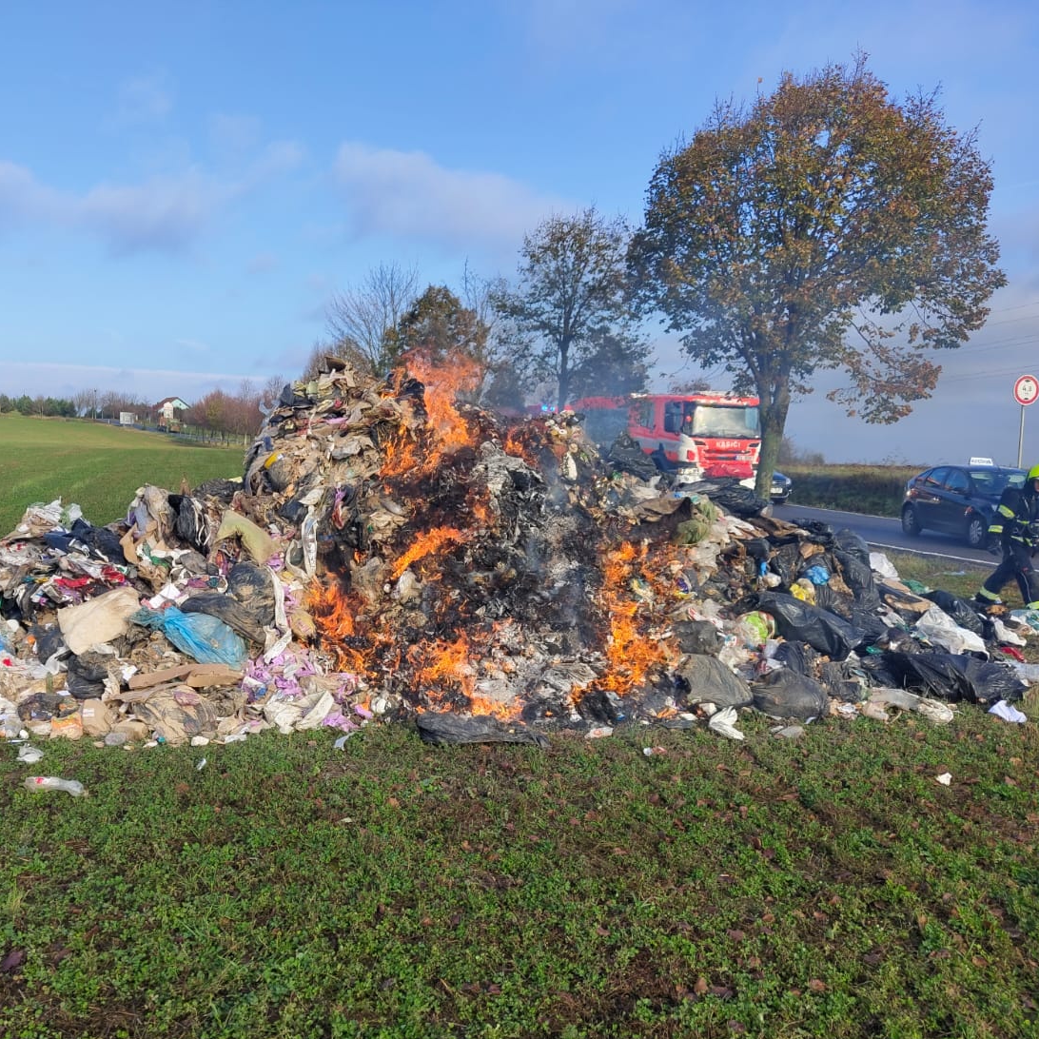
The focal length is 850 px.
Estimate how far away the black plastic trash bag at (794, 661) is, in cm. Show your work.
Edge pixels: (772, 654), (814, 673)
True size ~ 37.3 cm
Apparent size = sqrt((814 - 772)**2 + (673 - 654)**2) = 46 px
Depth = focal length * true size / apparent size = 850 * 37.3 / 46 = 689.2 cm
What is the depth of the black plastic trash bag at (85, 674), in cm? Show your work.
Edge pixels: (86, 654), (86, 699)
True size ~ 32.8 cm
Apparent size = 699 - 654 = 45 px
Depth = focal length * true size / apparent size = 850 * 32.8 / 45 = 619.6 cm
